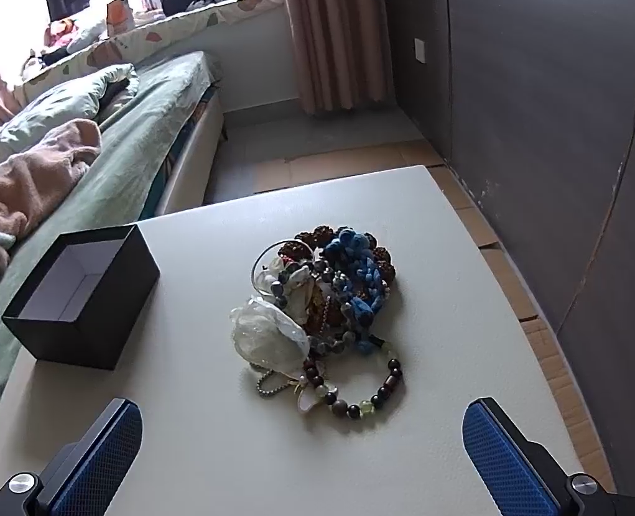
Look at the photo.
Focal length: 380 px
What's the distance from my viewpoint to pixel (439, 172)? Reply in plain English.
I'd say 124.4 centimetres.

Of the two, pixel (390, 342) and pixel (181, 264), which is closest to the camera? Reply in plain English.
Pixel (390, 342) is closest.

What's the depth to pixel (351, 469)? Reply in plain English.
Roughly 18.9 centimetres from the viewpoint.

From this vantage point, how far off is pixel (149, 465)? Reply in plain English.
About 20.1 centimetres.

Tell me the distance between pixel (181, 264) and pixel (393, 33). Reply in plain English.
Best guess: 160.1 centimetres.

